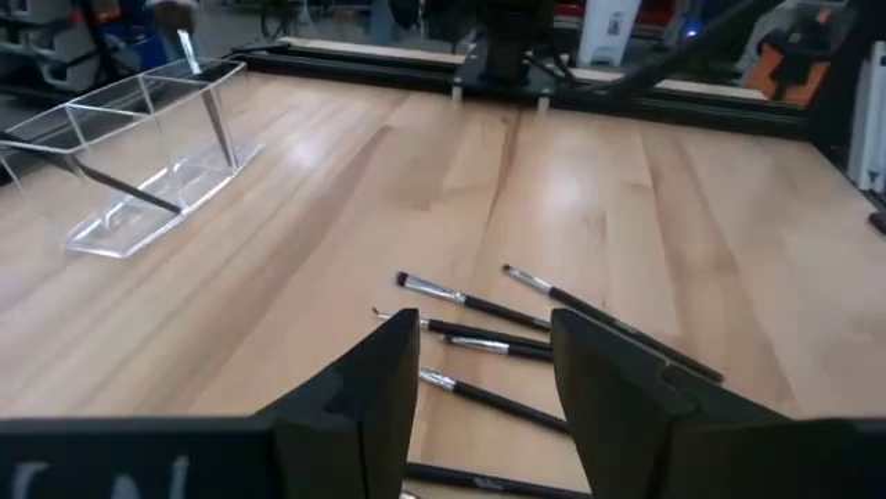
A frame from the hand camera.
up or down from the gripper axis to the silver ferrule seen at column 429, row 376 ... down
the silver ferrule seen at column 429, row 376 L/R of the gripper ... left
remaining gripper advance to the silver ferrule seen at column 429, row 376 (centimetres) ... 9.8
